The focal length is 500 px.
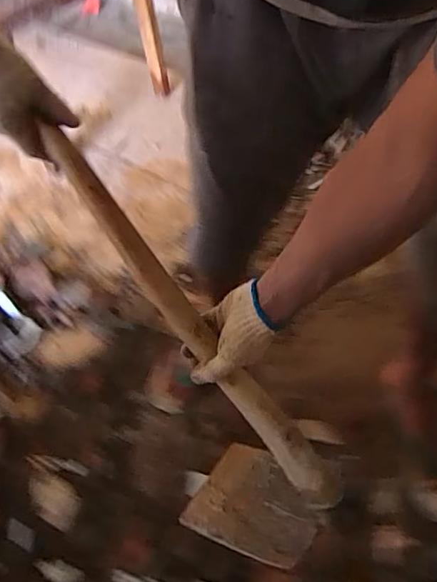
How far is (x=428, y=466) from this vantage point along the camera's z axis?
3.247 ft

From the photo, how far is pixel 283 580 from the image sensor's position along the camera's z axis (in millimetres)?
920

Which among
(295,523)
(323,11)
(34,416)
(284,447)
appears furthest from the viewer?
(34,416)

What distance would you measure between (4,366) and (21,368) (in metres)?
0.040

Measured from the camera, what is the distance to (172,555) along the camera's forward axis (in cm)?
94.3

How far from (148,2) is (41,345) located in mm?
1156

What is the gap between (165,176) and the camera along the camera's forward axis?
1.611 meters

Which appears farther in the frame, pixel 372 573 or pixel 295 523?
pixel 372 573

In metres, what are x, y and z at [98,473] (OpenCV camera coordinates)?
(-0.253, 0.383, 1.078)

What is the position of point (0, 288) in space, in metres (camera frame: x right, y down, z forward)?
(-0.551, -0.010, 1.255)

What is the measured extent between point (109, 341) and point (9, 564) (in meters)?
0.493

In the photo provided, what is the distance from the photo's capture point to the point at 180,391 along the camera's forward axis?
3.690 ft

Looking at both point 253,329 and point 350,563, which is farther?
point 350,563

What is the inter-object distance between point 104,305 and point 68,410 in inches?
10.98

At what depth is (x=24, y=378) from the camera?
3.902 feet

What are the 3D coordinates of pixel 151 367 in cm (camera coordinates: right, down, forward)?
(-15.6, 17.6, 117.4)

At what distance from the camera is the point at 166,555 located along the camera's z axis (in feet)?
3.088

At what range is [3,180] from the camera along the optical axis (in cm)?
169.0

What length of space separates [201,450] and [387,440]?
14.92 inches

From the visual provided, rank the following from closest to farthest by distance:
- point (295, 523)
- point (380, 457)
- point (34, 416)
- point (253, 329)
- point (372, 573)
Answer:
point (253, 329) → point (295, 523) → point (372, 573) → point (380, 457) → point (34, 416)

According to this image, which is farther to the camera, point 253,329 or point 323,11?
point 253,329

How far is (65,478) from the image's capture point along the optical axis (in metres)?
1.058

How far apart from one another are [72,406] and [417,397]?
2.464 ft
